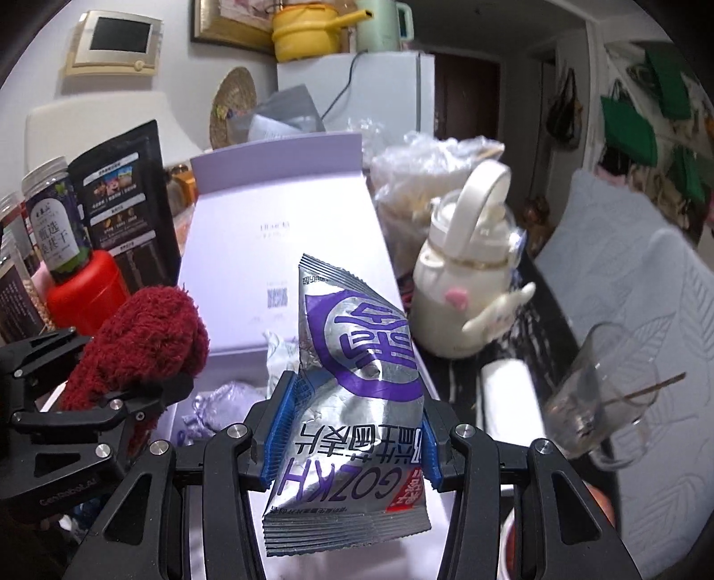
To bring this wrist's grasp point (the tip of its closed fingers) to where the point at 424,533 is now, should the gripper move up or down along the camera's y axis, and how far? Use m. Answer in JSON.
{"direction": "down", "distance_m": 0.131}

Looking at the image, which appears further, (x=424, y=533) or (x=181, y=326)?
(x=424, y=533)

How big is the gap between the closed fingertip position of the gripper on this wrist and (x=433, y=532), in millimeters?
144

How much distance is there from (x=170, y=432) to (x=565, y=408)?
32.6 centimetres

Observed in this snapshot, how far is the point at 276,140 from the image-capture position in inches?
11.14

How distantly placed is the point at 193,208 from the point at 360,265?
34.6 cm

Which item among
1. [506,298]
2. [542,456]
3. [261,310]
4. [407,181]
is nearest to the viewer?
[542,456]

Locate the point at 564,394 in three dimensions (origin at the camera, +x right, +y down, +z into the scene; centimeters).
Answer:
(17.4, 7.3, 16.6)

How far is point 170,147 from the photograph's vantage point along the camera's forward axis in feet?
1.247

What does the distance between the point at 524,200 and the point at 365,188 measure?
2.941 m

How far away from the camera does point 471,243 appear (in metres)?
0.194

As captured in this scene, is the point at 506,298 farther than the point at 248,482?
Yes

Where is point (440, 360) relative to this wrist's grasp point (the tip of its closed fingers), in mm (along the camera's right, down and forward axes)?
(94, 23, 150)

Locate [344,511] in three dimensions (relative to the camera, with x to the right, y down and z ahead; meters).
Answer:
(-0.002, 0.059, 0.063)

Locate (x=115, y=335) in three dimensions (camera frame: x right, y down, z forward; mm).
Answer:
(-118, 15, 99)

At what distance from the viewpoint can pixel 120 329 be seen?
100mm

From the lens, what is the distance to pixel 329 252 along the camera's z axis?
10.54 inches

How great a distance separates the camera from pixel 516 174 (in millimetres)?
2456

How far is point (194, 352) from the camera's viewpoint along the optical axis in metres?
0.118

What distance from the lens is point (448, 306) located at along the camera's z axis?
225mm

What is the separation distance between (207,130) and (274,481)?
2.543 ft

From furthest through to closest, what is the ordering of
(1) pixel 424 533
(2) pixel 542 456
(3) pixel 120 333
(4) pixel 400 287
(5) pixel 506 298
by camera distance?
(4) pixel 400 287 → (5) pixel 506 298 → (1) pixel 424 533 → (3) pixel 120 333 → (2) pixel 542 456

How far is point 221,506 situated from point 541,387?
310 mm

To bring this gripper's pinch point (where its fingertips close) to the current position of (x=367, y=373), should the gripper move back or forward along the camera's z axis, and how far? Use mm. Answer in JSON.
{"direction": "back", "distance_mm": 44}

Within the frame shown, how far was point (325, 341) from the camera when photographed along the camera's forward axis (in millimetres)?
99

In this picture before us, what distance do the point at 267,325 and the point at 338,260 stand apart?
0.091 m

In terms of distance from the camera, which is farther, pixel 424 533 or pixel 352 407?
pixel 424 533
